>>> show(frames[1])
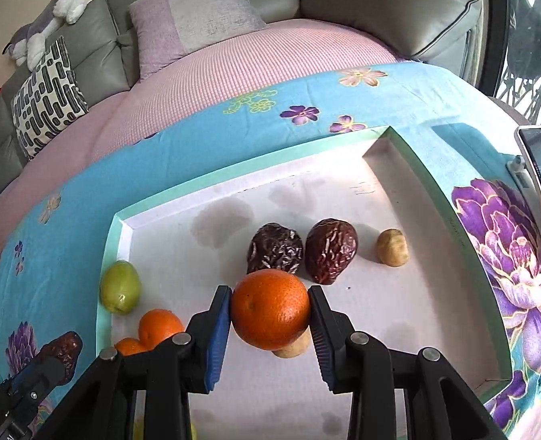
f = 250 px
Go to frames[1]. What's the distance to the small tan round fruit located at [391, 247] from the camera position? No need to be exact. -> It's 15 centimeters away.
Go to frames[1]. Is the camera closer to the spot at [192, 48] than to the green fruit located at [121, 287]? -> No
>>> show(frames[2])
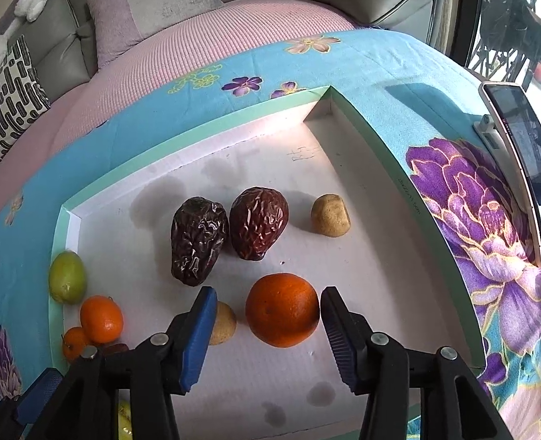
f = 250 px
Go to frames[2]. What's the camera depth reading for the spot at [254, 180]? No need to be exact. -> Around 18 centimeters.
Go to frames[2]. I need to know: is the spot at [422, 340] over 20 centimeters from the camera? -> No
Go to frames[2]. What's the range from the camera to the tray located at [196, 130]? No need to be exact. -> It's 19 centimeters away.
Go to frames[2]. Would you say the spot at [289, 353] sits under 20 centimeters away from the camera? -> Yes
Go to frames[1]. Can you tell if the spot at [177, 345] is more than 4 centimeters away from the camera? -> Yes
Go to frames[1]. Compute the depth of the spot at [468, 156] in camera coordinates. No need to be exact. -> It's about 19 centimeters away.
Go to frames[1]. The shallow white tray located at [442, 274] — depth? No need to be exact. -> Close to 14 centimeters.
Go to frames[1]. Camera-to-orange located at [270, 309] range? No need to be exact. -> Somewhere near 10 centimeters.
